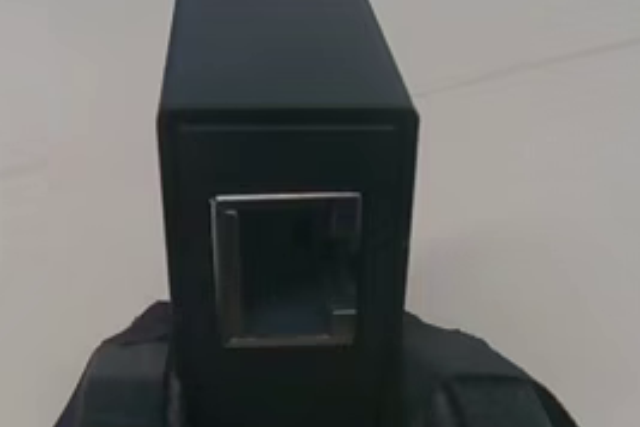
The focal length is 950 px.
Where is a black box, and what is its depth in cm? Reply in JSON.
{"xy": [286, 159], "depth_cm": 7.4}
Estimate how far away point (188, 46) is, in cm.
8.6
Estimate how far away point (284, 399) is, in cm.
8.1
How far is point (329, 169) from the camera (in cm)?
7.4
